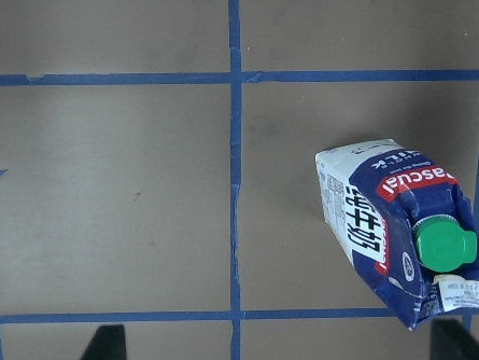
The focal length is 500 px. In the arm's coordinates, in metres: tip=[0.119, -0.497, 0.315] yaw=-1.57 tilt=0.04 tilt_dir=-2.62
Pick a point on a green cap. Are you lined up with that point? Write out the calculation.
Green cap: pixel (445, 246)
Spot straight below the gripper: (245, 165)
Gap right in the picture ≈ 0.111 m
Gap up in the picture ≈ -0.019 m
Picture right, in the arm's axes = (cos(yaw), sin(yaw)) = (cos(-1.57), sin(-1.57)) = (0.001, -1.000)
Picture up, in the arm's axes = (-sin(yaw), cos(yaw)) = (1.000, 0.001)
Move = gap right × picture right + gap up × picture up = 0.111 × (0.001, -1.000) + (-0.019) × (1.000, 0.001) = (-0.019, -0.111) m
Goal = tip + move = (0.119, -0.497) + (-0.019, -0.111) = (0.100, -0.608) m
Distance to move = √((-0.019)² + (-0.111)²) = 0.113 m
Lined up (within 0.02 m)? 0.113 ≥ 0.02, so no
